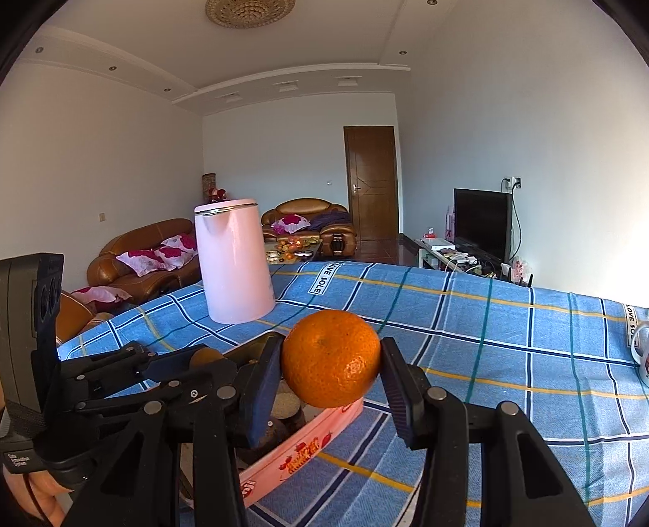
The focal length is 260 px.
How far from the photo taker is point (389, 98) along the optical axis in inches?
146.52

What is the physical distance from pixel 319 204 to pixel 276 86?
6.889ft

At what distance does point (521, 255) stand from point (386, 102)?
3708mm

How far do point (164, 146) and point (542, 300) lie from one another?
167.22 inches

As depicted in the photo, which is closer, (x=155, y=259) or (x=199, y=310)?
(x=199, y=310)

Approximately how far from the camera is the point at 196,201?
3.897 metres

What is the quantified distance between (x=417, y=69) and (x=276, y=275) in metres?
3.440

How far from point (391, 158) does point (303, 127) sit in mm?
1594

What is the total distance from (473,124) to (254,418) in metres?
2.339

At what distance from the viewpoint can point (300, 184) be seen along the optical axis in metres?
4.165

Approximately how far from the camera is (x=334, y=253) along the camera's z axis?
336.2cm

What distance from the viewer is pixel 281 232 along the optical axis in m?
3.499

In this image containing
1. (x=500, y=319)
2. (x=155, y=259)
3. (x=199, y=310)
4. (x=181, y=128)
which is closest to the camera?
(x=500, y=319)

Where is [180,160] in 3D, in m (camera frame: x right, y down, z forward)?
(-2.301, -1.681, 3.396)

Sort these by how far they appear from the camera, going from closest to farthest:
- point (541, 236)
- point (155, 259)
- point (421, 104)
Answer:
1. point (541, 236)
2. point (155, 259)
3. point (421, 104)

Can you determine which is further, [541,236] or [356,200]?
[356,200]

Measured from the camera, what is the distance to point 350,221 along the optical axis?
368.5 cm

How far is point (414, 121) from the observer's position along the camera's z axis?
3037mm

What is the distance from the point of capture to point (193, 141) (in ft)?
12.125

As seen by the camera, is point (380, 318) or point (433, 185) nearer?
point (380, 318)

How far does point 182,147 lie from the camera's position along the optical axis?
11.191 feet

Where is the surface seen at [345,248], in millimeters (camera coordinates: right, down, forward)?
(278, -197, 3361)

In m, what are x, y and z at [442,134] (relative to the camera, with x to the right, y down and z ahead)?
(1.241, -1.395, 2.264)
